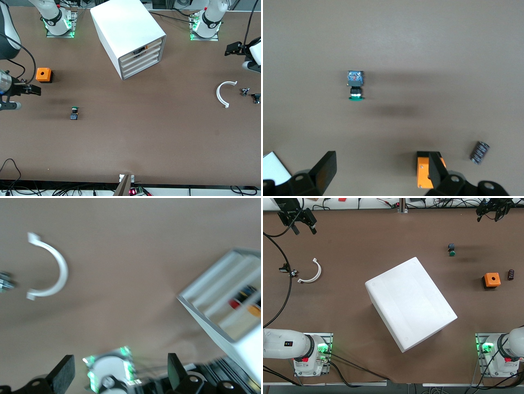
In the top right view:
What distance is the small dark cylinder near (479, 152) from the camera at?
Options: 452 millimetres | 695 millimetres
452 millimetres
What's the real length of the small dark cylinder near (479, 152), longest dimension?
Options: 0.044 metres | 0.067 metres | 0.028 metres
0.067 metres
